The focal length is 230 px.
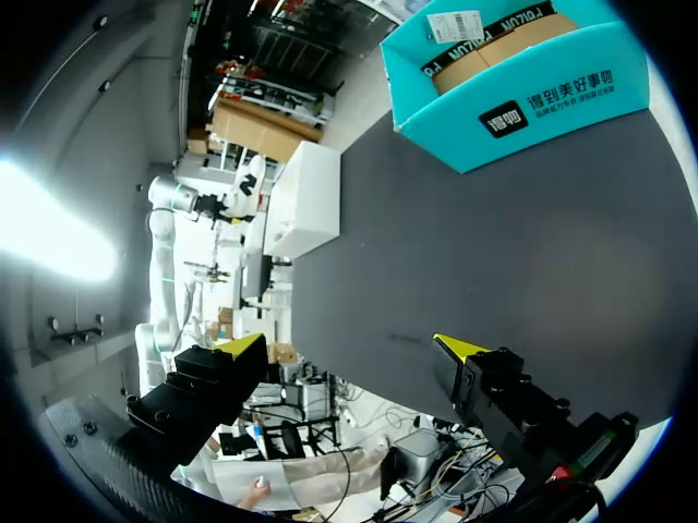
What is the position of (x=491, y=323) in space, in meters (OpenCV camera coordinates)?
(0.200, 0.094, 0.271)

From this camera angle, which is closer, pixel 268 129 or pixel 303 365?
pixel 303 365

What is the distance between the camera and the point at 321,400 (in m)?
1.824

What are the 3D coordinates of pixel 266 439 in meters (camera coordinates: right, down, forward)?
(-0.705, 1.566, 1.411)

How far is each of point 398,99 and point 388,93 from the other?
2.132 meters

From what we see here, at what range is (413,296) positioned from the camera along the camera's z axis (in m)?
0.405

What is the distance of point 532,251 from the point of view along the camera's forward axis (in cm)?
23.2

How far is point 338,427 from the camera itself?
1.791m

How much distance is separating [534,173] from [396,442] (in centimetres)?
122.1

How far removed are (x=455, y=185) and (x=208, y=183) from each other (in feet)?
17.281

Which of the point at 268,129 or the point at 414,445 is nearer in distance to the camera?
the point at 414,445

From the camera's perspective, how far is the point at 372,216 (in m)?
0.549

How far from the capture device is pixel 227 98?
2.399 meters

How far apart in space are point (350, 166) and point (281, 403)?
2190 millimetres

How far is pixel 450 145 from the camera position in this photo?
0.273 meters

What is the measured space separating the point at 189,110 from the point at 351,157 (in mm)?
4998

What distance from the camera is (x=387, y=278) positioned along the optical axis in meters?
0.474

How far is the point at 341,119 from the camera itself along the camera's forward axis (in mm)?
2685

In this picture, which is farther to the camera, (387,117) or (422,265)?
(387,117)

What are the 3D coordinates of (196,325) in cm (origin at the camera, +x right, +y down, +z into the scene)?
(-107.1, 48.6, 131.3)

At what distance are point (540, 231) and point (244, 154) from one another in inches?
194.52

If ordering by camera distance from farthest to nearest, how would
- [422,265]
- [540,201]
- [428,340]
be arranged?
[422,265], [428,340], [540,201]

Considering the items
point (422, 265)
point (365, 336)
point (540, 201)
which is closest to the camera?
point (540, 201)
